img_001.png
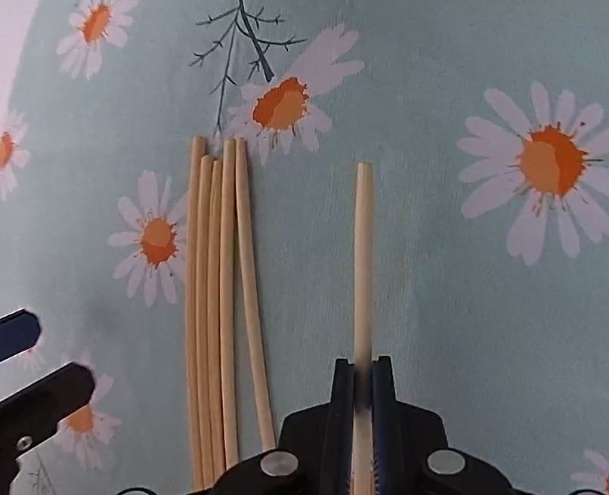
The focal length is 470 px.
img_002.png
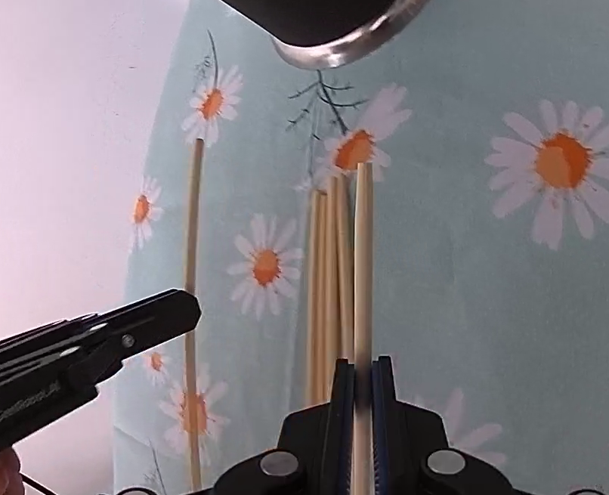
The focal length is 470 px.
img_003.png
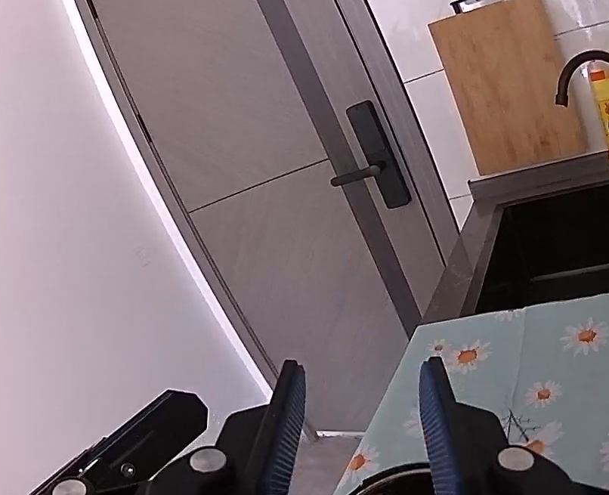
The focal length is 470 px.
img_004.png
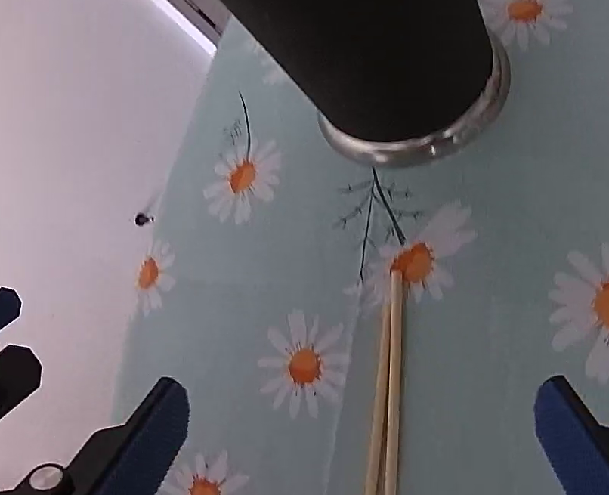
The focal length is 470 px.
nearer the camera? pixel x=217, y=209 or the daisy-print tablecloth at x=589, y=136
the daisy-print tablecloth at x=589, y=136
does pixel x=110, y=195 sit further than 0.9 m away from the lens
yes
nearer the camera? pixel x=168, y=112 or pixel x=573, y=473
pixel x=573, y=473
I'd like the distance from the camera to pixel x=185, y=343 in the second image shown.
0.271 m
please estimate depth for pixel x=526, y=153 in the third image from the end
0.166 m
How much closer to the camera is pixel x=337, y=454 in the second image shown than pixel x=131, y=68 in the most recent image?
1.383 m
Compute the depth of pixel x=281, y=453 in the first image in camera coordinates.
0.081 m
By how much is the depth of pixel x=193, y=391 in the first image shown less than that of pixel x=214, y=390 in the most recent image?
0.078 m
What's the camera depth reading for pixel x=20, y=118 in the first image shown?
0.238 m
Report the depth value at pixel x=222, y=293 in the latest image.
0.279 m
